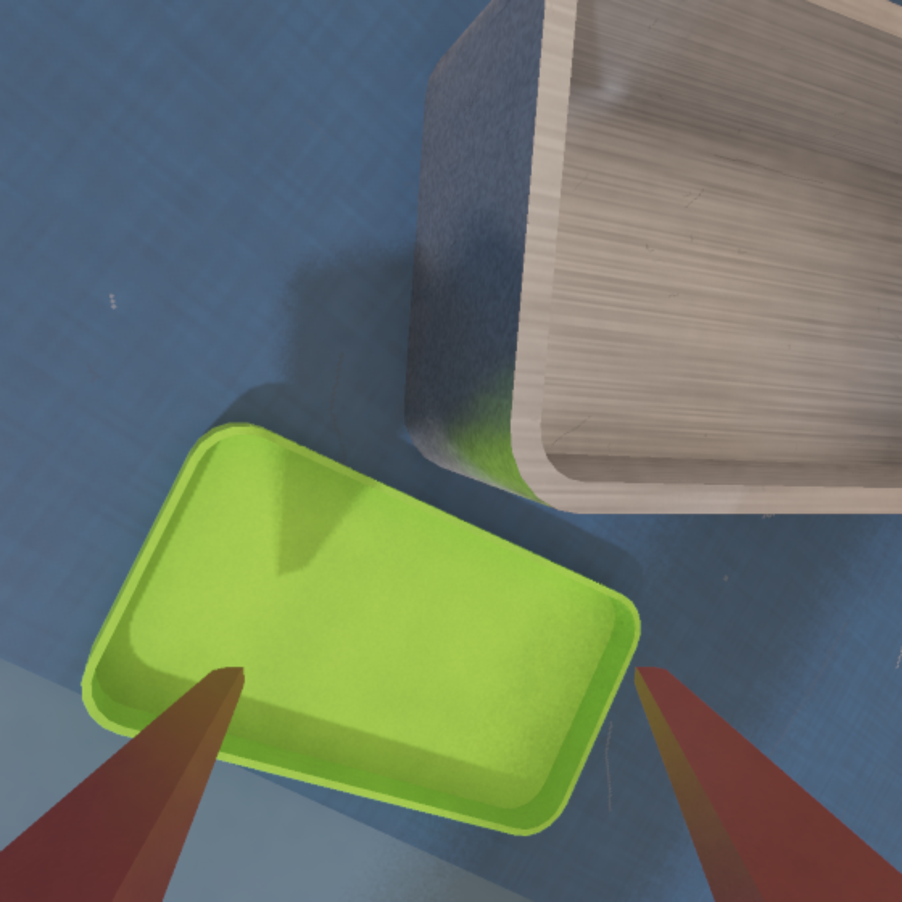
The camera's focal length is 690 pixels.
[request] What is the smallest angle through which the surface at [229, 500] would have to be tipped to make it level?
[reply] 0°
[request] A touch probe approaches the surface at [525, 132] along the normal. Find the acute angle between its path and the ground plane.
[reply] 0°
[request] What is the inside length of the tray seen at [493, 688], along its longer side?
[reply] 12 centimeters
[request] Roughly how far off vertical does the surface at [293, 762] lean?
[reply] 1°
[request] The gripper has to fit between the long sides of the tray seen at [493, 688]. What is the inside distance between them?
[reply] 6 centimeters
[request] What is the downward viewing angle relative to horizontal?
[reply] 67°
